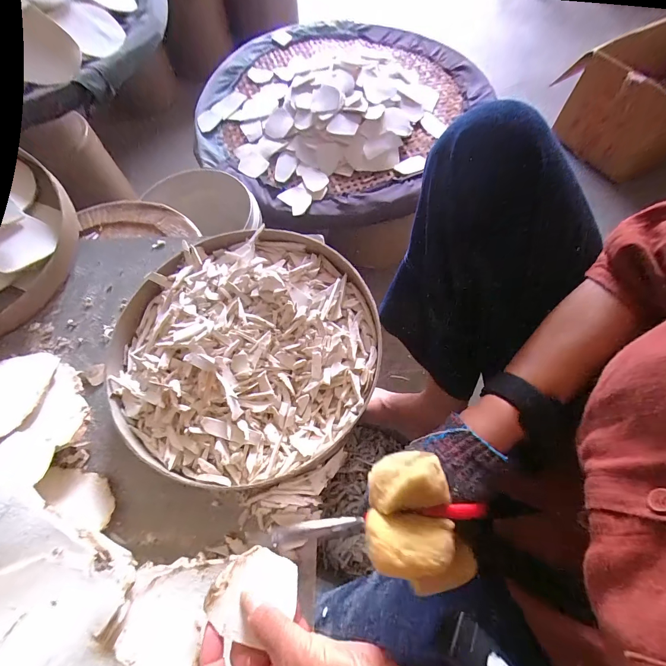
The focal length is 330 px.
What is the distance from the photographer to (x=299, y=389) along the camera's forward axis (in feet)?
1.215

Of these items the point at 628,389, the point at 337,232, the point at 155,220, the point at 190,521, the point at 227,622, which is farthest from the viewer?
the point at 337,232

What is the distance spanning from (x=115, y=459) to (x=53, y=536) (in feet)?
0.368

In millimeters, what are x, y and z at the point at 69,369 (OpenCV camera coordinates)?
(-323, 45, 408)

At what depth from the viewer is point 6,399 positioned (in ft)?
1.223

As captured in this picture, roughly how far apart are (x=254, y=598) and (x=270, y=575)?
0.67 inches

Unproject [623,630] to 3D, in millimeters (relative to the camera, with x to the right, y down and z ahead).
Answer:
(151, 154, 173)

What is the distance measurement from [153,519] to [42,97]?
866 mm

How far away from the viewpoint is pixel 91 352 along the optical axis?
425mm

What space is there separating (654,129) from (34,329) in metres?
1.670

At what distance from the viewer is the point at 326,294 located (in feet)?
1.328

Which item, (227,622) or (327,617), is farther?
(327,617)

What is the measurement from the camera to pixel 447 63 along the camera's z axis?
0.887 meters

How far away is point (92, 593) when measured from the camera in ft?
0.818

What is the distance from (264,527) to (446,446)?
0.202 m

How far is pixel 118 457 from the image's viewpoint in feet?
1.222

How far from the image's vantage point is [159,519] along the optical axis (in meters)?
0.341

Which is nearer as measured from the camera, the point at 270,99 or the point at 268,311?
the point at 268,311

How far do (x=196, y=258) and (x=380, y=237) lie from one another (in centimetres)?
58.7

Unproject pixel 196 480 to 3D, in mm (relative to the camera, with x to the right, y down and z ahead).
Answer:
(-133, 144, 325)

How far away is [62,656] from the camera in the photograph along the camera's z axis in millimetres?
230

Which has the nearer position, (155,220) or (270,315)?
(270,315)

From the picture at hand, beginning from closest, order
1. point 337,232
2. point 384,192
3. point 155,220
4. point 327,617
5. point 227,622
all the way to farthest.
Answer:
point 227,622 → point 327,617 → point 155,220 → point 384,192 → point 337,232
